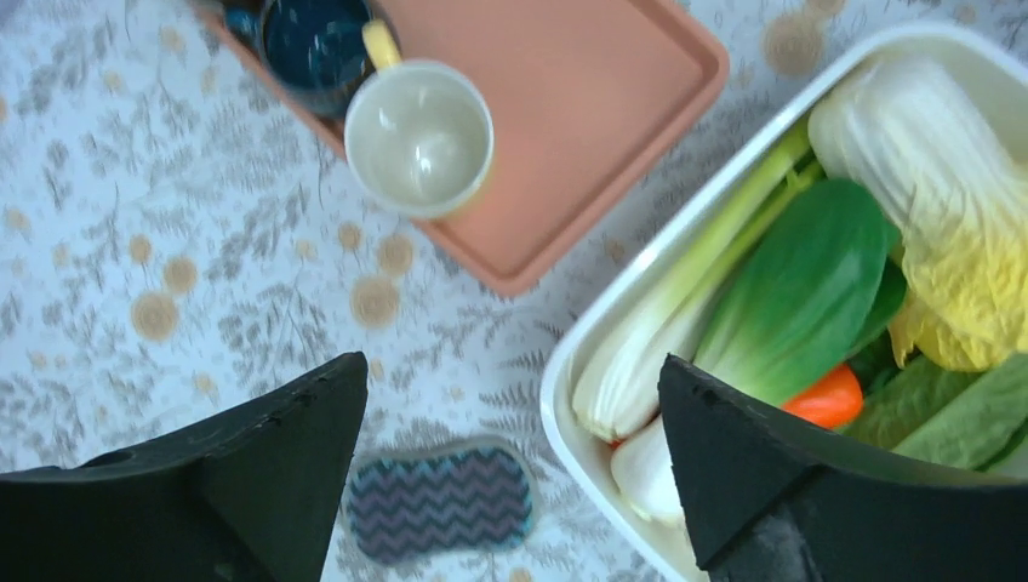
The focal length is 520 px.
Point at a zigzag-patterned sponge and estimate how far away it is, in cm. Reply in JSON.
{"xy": [440, 500], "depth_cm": 39.4}
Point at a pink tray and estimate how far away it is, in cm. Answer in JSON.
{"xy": [598, 73], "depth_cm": 37.3}
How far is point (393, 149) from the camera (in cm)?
31.4
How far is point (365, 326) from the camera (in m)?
0.409
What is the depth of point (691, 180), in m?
0.389
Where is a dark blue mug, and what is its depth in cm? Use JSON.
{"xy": [301, 33], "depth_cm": 35.2}
